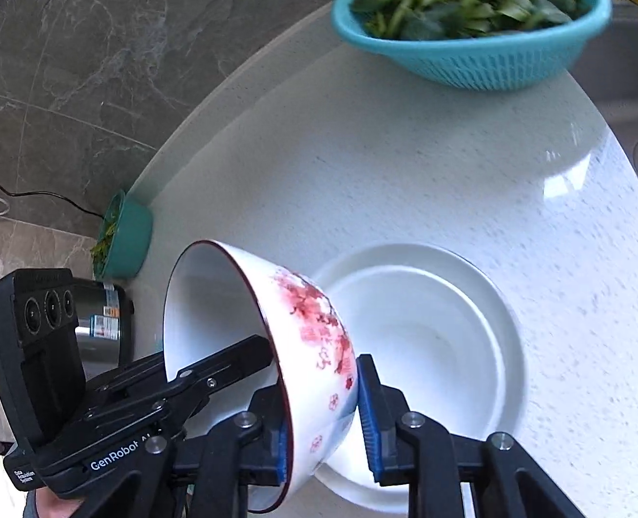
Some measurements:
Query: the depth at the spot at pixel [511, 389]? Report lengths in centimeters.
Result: I'd say 14.2 cm.
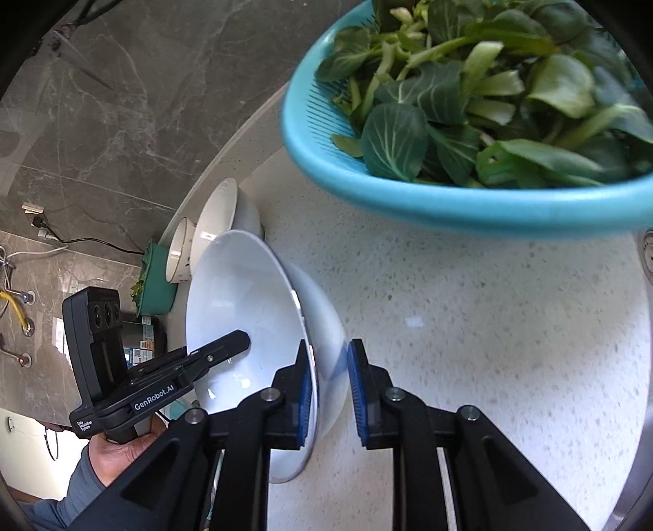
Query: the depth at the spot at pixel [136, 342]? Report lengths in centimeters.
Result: I'd say 46.5 cm.
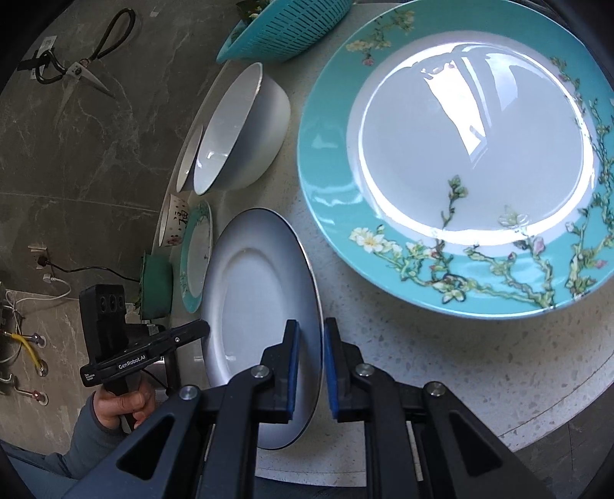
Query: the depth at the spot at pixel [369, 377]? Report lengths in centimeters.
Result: I'd say 7.0 cm.
